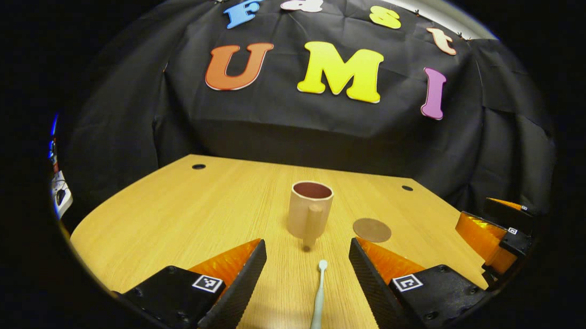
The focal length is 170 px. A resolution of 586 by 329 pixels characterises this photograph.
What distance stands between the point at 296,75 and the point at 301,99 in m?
0.121

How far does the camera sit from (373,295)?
62 mm

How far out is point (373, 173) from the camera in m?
0.678

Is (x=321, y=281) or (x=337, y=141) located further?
(x=337, y=141)

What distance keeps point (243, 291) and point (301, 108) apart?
637mm

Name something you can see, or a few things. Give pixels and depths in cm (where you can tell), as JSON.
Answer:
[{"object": "wooden desktop", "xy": [183, 218], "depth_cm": 28.4}, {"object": "pale toothbrush", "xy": [316, 308]}, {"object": "beige cup", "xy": [309, 210], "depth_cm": 22.9}, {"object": "round brown coaster", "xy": [371, 229], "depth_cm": 30.7}]

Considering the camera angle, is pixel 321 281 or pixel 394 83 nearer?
pixel 321 281

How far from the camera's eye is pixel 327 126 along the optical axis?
62.5 centimetres

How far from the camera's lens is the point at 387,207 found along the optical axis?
1.336 feet

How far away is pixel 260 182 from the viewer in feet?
1.655

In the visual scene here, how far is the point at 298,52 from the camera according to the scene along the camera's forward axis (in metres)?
0.564

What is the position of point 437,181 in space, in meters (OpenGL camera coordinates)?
(0.694, -0.081, -0.598)

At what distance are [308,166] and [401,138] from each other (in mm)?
431

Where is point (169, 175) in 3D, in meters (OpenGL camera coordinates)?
(-0.422, -0.034, -0.466)

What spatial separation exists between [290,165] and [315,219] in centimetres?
46.6

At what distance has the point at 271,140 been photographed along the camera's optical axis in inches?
25.59

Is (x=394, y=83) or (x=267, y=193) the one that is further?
(x=394, y=83)

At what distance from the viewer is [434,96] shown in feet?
1.767
